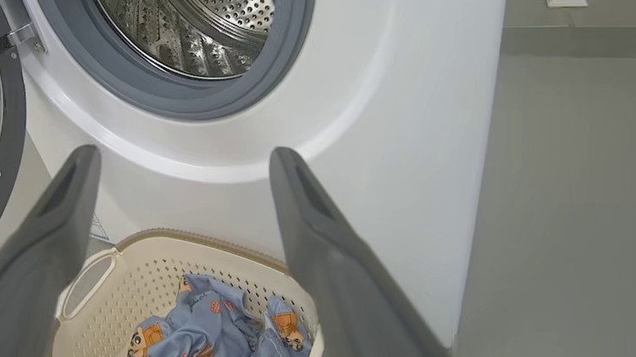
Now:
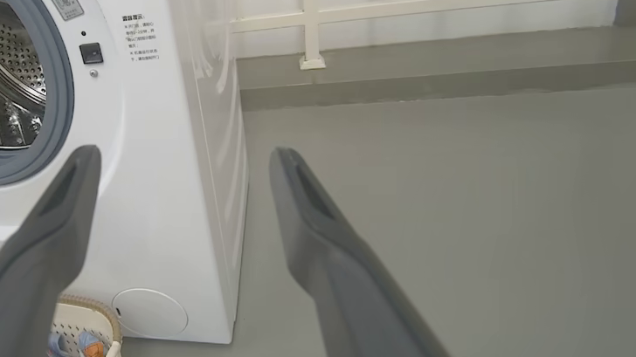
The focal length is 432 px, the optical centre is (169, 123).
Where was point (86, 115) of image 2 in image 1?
[322, 43]
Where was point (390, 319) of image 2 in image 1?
on the gripper
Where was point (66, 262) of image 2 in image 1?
on the gripper
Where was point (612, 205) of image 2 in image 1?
out of view
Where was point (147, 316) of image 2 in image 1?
hidden
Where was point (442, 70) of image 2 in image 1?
out of view
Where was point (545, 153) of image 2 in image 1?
out of view
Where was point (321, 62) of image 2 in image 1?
out of view
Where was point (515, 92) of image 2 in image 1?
out of view
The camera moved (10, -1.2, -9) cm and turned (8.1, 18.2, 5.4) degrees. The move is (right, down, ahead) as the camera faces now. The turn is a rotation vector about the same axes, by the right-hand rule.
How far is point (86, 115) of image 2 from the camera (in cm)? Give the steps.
Match in image 1: (322, 43)
Lens distortion: small
With the camera's turn undone = (322, 43) rotated by (-8.1, -18.2, -5.4) degrees = (173, 101)
Disparity in x = 173 - 86 = 87 px
Pixels from centre = 173 - 169 = 4 px
Depth = (focal length * move right - pixels from centre * move ahead) / disparity = (432 * 10 - 4 * (-9)) / 87 = (4320 - (-36)) / 87 = 4356 / 87 = 50.1 cm
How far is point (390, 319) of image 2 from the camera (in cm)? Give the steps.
Match in image 1: it moves with the camera, so can't triangulate
Depth ~ 6.2 cm
